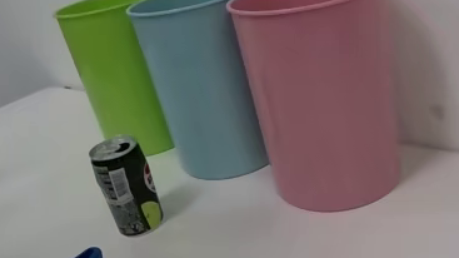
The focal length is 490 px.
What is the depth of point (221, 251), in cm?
50.0
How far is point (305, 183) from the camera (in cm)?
51.9
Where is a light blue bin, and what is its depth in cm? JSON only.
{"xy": [203, 77], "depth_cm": 56.9}
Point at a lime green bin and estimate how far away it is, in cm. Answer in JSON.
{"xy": [113, 64], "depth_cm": 66.9}
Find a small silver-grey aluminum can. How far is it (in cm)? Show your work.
Position in the image: (125, 184)
Edges: (109, 139), (146, 232)
Size in the image = √((146 − 109)² + (232 − 139)²) = 100 px
Physical size ≈ 11.1 cm
Distance = focal length × physical size / size in the image = 490 × 11.1 / 100 = 54.4 cm
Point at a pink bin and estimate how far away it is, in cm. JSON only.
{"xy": [323, 89], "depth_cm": 46.4}
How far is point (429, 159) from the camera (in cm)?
58.3
